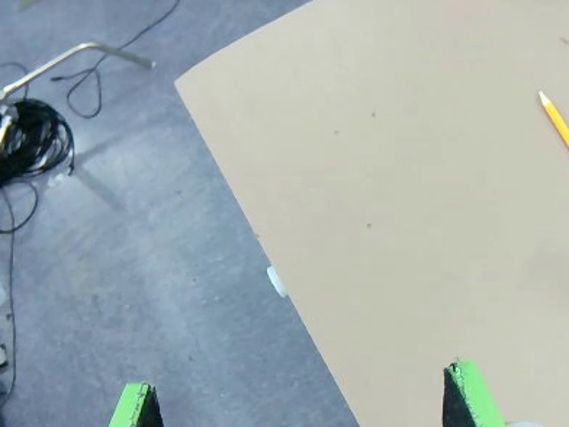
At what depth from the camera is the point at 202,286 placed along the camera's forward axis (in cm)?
134.5

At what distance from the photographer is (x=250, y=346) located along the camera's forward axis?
1256mm

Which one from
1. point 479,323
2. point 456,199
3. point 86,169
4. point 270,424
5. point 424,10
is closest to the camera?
point 479,323

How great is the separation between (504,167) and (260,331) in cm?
97.3

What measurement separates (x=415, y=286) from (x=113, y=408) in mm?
1155

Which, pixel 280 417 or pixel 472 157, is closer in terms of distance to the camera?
pixel 472 157

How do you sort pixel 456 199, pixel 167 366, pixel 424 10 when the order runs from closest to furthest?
pixel 456 199
pixel 424 10
pixel 167 366

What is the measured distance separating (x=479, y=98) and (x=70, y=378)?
1.313 m

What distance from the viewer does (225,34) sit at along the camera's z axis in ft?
5.485

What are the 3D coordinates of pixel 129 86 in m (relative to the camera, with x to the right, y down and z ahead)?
(-0.517, -0.431, 1.687)

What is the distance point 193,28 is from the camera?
5.640ft

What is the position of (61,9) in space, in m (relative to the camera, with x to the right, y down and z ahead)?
(-0.930, -0.868, 1.972)

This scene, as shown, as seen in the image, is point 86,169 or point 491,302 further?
point 86,169

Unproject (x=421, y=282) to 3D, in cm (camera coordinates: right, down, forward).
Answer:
(9.6, 4.7, 35.7)

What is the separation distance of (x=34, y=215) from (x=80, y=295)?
1.177ft

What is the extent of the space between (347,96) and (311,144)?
0.053 m

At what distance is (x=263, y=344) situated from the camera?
125.0 cm

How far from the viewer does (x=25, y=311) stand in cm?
144.8

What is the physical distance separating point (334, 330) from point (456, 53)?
10.03 inches

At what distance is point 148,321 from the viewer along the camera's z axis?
52.83 inches

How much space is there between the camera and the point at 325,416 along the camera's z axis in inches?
45.28

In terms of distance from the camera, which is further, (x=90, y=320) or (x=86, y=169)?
(x=86, y=169)

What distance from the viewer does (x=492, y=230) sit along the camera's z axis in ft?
1.179
